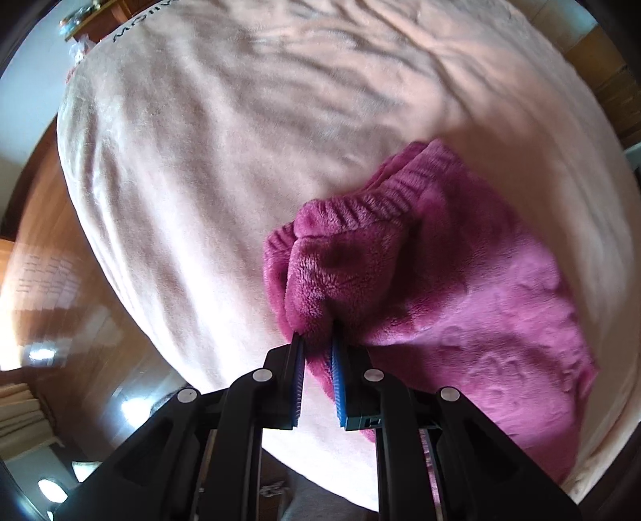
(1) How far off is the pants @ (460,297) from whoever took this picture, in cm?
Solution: Estimated at 13.7 cm.
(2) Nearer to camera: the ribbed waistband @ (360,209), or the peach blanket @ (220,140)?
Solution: Closer: the ribbed waistband
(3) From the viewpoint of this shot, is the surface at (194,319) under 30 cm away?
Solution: Yes
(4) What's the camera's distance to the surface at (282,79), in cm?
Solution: Roughly 21.7 cm.
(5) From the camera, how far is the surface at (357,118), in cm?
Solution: It's 21.4 cm away.
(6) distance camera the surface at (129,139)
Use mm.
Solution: Its depth is about 209 mm.
